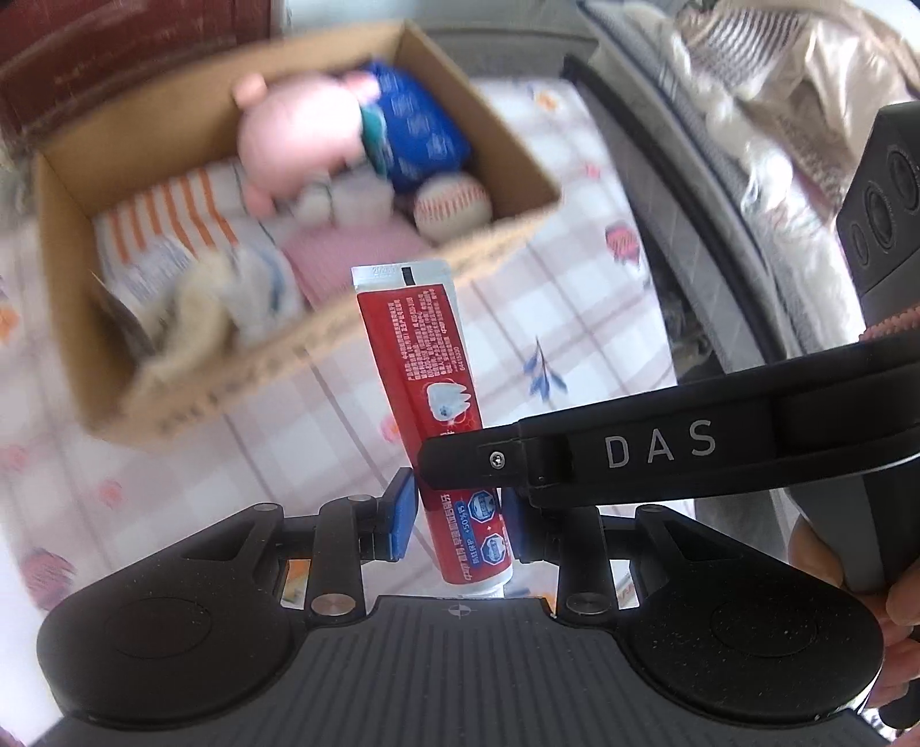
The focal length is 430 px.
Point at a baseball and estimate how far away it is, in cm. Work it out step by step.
Location: (452, 207)
Endpoints: (414, 222), (485, 190)
Size in the image = √((485 − 414)² + (222 − 190)²) = 78 px
Real size ≈ 5.6 cm
Depth = focal length × real size / size in the image = 430 × 5.6 / 78 = 30.9 cm
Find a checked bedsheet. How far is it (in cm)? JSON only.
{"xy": [575, 321], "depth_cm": 36.8}
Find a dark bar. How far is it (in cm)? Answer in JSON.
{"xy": [679, 172], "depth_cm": 56.9}
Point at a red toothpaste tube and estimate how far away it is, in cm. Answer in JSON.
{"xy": [428, 368], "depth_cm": 14.8}
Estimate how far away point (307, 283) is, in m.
0.257
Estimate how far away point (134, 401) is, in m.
0.172
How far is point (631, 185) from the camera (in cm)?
66.9
